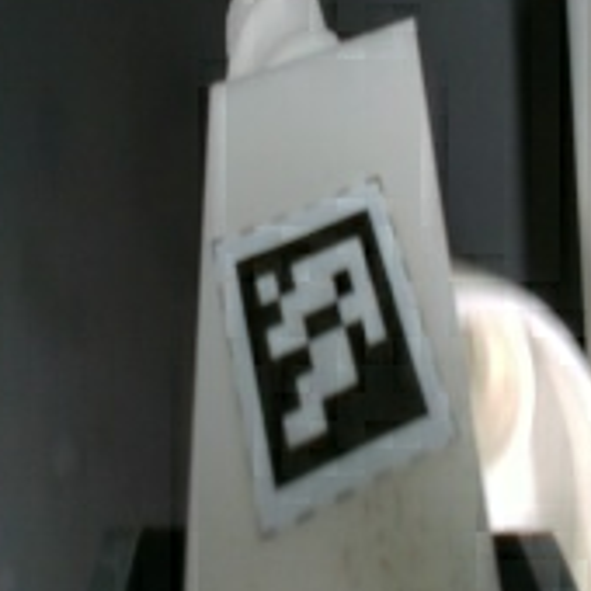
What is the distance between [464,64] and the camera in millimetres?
171

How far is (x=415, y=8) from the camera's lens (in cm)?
16.8

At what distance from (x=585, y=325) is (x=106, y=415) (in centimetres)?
15.4

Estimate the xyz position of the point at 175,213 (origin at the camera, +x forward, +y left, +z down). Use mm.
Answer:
(164, 36, -14)

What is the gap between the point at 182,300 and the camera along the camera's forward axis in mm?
166

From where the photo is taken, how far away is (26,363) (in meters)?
0.162

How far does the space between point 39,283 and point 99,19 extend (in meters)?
0.047

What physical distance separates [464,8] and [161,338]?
10.9cm

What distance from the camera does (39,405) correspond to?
164 mm

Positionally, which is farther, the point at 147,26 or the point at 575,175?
the point at 575,175

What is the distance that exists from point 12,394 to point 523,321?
0.148 m

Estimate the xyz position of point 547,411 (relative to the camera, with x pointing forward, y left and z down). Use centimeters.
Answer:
(17.3, -7.8, 2.0)

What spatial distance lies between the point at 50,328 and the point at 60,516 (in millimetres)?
33

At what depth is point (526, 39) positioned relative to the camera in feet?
0.567

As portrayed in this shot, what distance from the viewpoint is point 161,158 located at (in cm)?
16.2

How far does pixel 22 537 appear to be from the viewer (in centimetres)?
16.7

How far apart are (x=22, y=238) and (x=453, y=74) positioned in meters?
0.132

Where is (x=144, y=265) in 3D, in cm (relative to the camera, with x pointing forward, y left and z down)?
(16.4, 4.5, -0.5)

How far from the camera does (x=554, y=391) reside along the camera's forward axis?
0.171 metres
